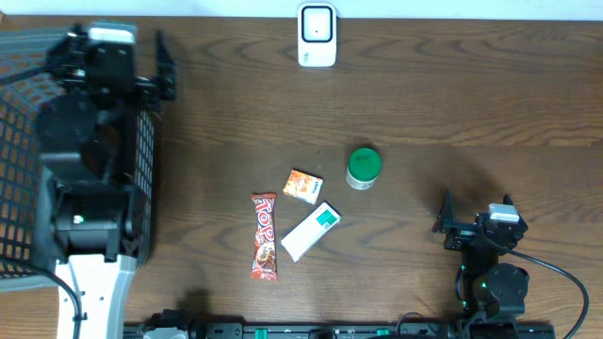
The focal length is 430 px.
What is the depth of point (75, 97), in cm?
40.3
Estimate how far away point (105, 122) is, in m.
0.420
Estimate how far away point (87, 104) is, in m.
0.401
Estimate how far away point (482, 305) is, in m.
0.634
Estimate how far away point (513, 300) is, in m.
0.580
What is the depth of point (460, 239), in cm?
70.2
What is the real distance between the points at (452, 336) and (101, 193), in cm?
57.5
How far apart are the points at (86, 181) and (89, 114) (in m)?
0.069
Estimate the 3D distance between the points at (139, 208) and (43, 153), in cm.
11.8
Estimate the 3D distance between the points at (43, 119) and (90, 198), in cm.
11.5
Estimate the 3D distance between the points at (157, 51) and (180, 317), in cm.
42.7
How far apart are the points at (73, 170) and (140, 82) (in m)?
0.145
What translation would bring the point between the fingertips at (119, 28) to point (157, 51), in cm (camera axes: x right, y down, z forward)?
5.8, 3.6, -2.5
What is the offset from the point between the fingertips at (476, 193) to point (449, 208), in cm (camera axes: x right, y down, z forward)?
-6.1, 2.3, -4.0
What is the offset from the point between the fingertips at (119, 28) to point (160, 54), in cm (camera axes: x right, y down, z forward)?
6.2, 4.0, -2.8
